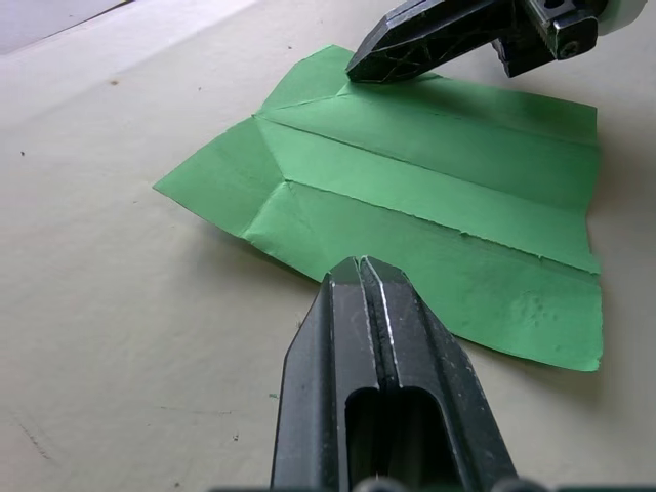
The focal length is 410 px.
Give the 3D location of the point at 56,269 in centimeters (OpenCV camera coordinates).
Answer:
(-8.9, 0.8, 13.1)

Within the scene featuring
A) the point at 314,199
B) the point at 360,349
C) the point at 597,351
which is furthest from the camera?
the point at 314,199

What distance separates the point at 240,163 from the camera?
153 mm

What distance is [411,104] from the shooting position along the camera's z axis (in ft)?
0.620

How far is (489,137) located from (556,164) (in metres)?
0.030

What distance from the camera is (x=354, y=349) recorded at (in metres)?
0.062

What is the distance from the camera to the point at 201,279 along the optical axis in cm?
13.0

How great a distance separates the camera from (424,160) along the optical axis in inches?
6.45

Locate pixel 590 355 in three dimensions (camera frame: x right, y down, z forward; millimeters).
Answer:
(77, 32, 117)

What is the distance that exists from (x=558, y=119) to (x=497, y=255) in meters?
0.092

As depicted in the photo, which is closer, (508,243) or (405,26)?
(508,243)

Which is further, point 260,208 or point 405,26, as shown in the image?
point 405,26

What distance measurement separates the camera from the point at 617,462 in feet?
0.339

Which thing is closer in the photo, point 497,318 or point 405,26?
point 497,318

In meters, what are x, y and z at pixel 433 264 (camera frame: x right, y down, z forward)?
(0.034, 0.007, 0.130)

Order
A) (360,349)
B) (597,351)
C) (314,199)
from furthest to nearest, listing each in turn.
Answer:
(314,199)
(597,351)
(360,349)

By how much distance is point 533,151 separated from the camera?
173mm

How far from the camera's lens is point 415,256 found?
0.433 ft

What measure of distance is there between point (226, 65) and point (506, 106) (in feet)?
0.464

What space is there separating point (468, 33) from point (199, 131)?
0.124 metres

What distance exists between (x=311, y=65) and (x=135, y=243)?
130mm

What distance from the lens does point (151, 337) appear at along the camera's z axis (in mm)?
118

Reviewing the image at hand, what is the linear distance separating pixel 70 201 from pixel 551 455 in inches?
6.85
